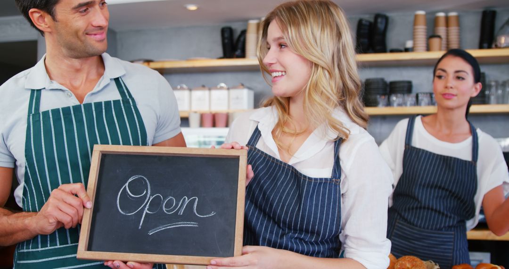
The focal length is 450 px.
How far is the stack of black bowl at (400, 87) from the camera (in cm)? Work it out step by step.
Opposite edges: (388, 87), (412, 87)
Physical size ≈ 18.7 cm
Size in pixels = 412 - 388 = 24 px
Distance = focal length * physical size / size in pixels = 450 * 18.7 / 24 = 350.6 cm
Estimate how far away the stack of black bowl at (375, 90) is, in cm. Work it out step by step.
Opposite edges: (375, 78), (375, 106)
Physical size ≈ 22.7 cm
Size in pixels = 106 - 78 = 28 px
Distance = focal length * physical size / size in pixels = 450 * 22.7 / 28 = 364.8 cm
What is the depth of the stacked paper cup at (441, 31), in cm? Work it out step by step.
Opposite edges: (441, 11), (441, 50)
Physical size ≈ 30.2 cm
Size in pixels = 50 - 11 = 39 px
Distance = focal length * physical size / size in pixels = 450 * 30.2 / 39 = 348.5 cm
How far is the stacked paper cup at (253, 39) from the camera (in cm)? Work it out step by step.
Opposite edges: (253, 19), (249, 58)
Physical size ≈ 33.1 cm
Size in pixels = sqrt((253 - 249)^2 + (58 - 19)^2) = 39 px
Distance = focal length * physical size / size in pixels = 450 * 33.1 / 39 = 381.9 cm
